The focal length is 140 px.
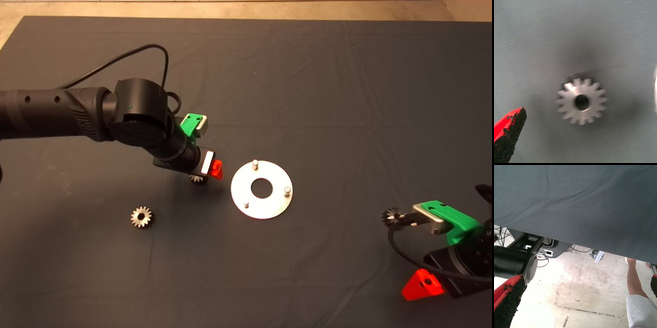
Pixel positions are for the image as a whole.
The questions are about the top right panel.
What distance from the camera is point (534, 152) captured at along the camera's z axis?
0.147 meters

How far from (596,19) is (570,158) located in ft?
0.484

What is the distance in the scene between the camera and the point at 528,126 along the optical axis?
5.45 inches

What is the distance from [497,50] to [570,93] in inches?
2.89

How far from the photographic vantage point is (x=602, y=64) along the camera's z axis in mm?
127

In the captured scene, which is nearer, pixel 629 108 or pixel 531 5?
pixel 531 5

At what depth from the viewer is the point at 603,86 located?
13.3cm

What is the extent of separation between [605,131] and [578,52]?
9.0 centimetres

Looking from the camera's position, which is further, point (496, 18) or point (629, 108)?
point (629, 108)

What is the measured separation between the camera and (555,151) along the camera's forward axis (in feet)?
0.486

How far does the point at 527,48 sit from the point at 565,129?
0.292 feet

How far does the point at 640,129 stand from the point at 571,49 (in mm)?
116

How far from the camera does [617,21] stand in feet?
0.390

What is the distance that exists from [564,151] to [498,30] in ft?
0.449

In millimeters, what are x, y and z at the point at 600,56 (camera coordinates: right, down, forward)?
(24, -24, 125)

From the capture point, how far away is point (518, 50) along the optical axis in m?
0.119

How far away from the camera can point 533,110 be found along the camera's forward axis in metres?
0.134

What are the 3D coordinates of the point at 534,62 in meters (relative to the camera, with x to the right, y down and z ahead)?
(-0.036, -0.017, 0.123)

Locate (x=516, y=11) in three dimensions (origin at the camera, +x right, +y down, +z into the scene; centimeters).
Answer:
(-4.8, -5.7, 11.2)

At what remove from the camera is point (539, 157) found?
0.149 m
